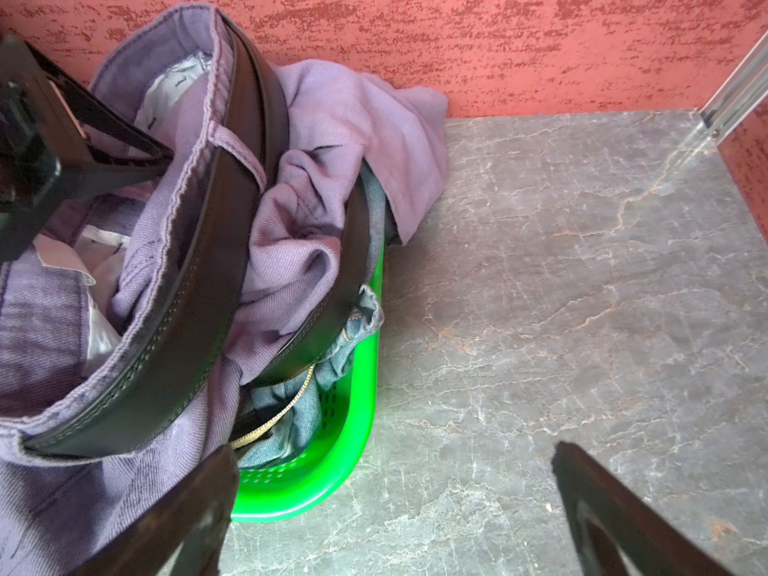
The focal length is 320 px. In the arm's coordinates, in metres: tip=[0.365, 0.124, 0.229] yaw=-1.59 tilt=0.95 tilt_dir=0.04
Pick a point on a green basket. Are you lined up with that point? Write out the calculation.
Green basket: pixel (282, 490)
Where the gripper would land if lowered straight down: (415, 468)
Offset right in the image ≈ -0.080 m
Offset up in the image ≈ -0.013 m
Image right, in the arm's axes = (cos(yaw), sin(yaw)) = (cos(-1.59), sin(-1.59)) = (-0.019, -1.000)
Image up, in the arm's axes = (-sin(yaw), cos(yaw)) = (1.000, -0.019)
Move = offset right × image right + offset up × image up = -0.080 × (-0.019, -1.000) + (-0.013) × (1.000, -0.019) = (-0.011, 0.080) m
New position = tip + move = (0.365, 0.124) + (-0.011, 0.080) = (0.354, 0.204) m
Distance to move = √((-0.011)² + 0.080²) = 0.081 m
Lined up (within 0.02 m)? 0.081 ≥ 0.02, so no
